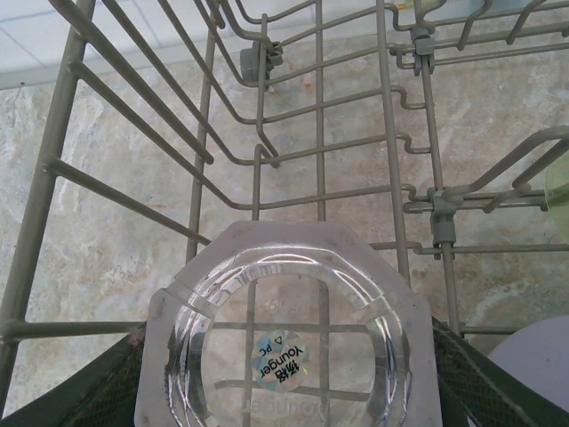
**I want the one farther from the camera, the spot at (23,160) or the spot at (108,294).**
The spot at (23,160)

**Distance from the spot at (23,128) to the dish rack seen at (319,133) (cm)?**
29.0 centimetres

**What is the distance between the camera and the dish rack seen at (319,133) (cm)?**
23.9 centimetres

